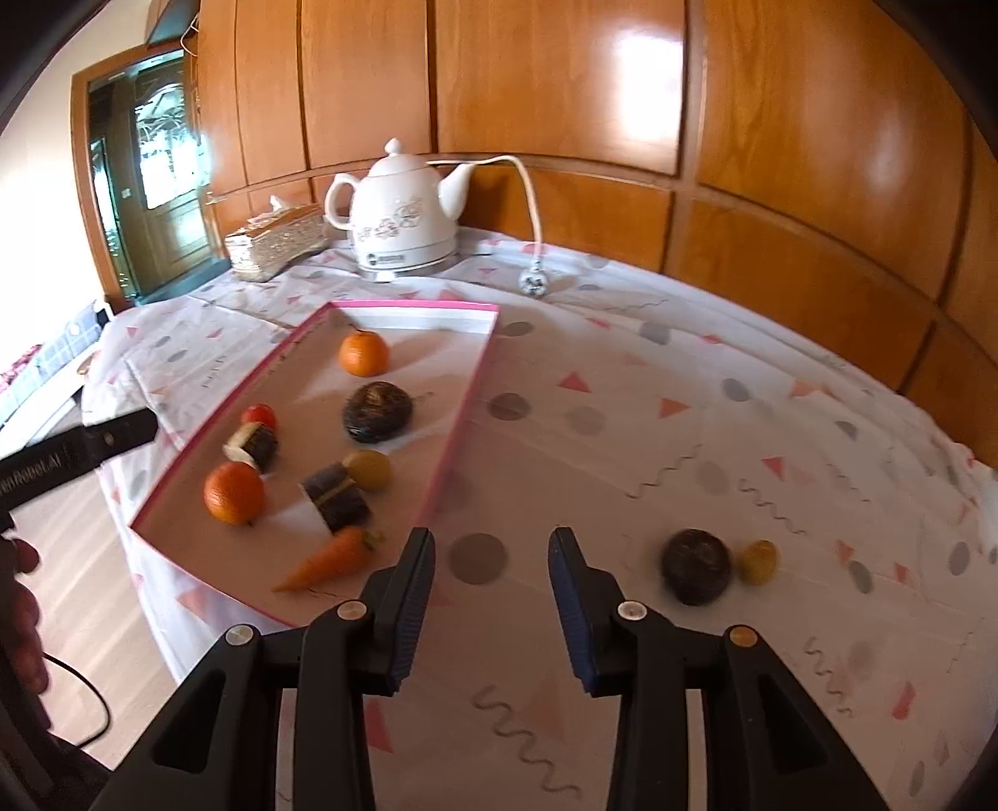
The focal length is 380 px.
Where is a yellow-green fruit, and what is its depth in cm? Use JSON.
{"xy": [368, 470], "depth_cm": 20.4}
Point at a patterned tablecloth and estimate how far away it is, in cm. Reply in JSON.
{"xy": [624, 424], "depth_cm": 26.9}
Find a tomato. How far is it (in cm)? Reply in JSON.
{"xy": [259, 415], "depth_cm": 23.7}
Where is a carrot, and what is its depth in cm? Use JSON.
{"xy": [331, 558], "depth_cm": 16.8}
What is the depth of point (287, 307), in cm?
43.2
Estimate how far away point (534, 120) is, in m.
0.378
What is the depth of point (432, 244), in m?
0.455
